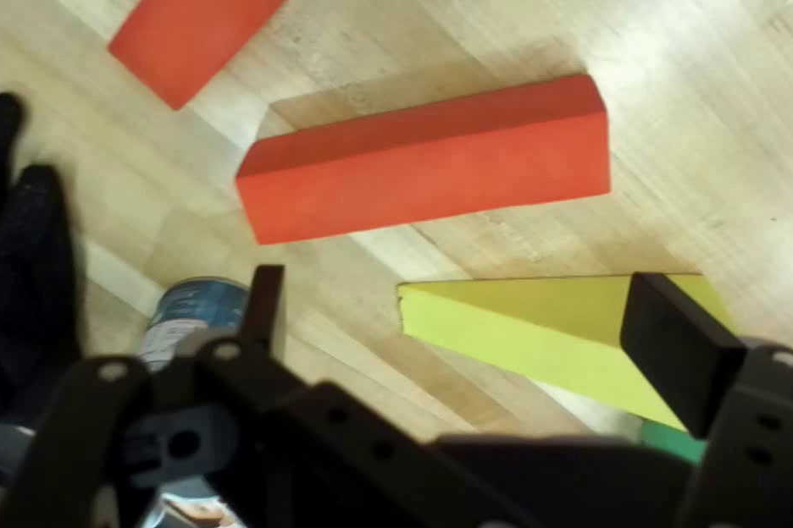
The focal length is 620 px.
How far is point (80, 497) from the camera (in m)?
0.08
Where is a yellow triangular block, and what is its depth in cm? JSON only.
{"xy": [536, 326], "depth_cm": 29.2}
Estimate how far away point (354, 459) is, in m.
0.08
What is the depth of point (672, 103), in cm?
25.6
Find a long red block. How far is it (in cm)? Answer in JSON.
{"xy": [502, 148], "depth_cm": 23.3}
